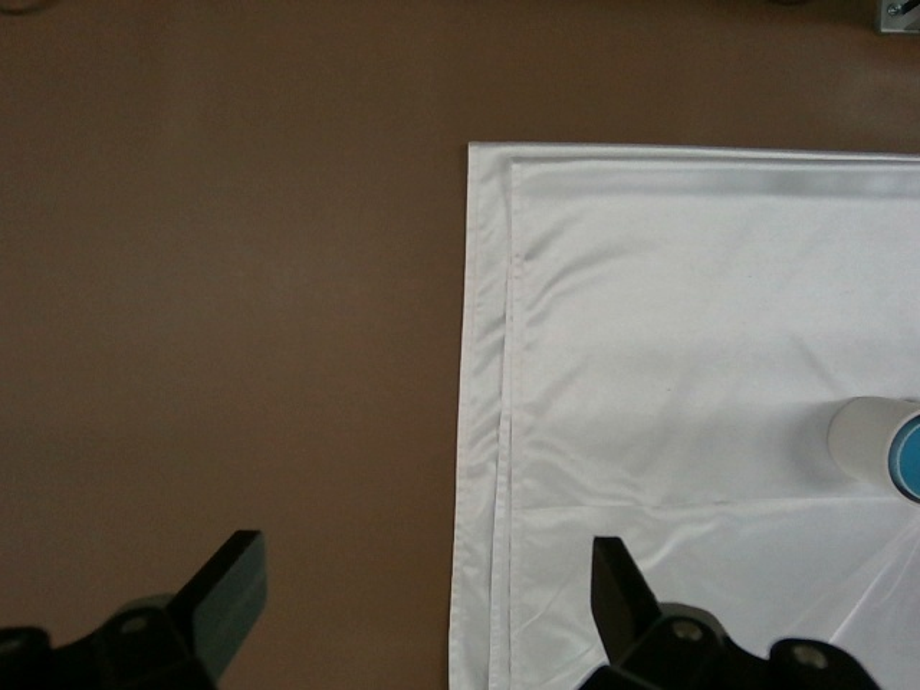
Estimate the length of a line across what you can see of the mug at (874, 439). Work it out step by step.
Actual size ≈ 8.7 cm
Endpoints: (874, 397), (874, 485)
Apparent size = 485 − 397 = 88 px
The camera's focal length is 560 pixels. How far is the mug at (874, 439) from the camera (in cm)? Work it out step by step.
Distance from the camera = focal length × actual size / apparent size = 560 × 8.7 / 88 = 55.4 cm
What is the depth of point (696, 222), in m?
0.556
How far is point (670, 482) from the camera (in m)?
0.574
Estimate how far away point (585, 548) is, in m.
0.577
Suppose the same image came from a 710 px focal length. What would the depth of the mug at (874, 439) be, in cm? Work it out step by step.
Distance from the camera = focal length × actual size / apparent size = 710 × 8.7 / 88 = 70.2 cm
